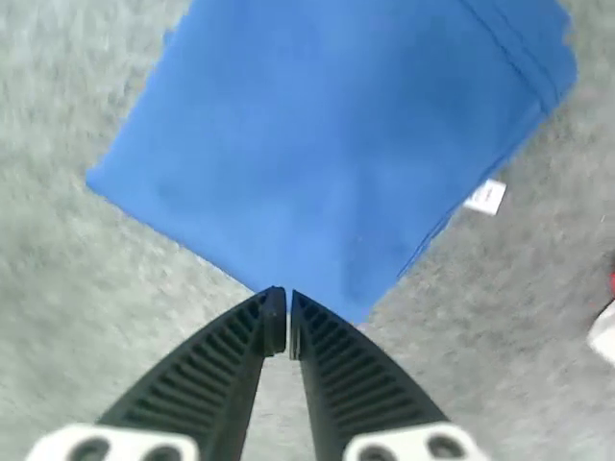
the surface at column 182, row 328 vs the folded blue cloth shirt near column 327, row 144 closest:
The folded blue cloth shirt near column 327, row 144
camera range to the surface at column 452, row 76:
0.178 m
distance camera to the surface at column 56, row 137:
0.207 m
depth reading for the surface at column 380, row 111:
0.183 m
measured depth of the surface at column 133, row 156:
0.187 m
